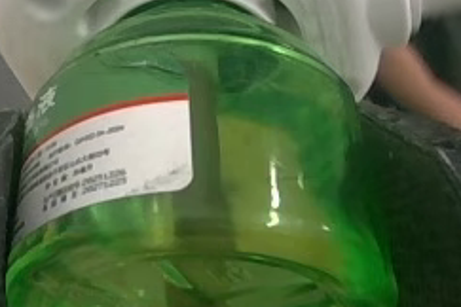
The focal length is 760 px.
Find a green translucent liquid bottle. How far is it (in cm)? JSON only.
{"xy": [196, 245], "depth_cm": 6.9}
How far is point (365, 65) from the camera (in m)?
0.110
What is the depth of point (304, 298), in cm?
7.6
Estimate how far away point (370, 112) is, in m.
0.087
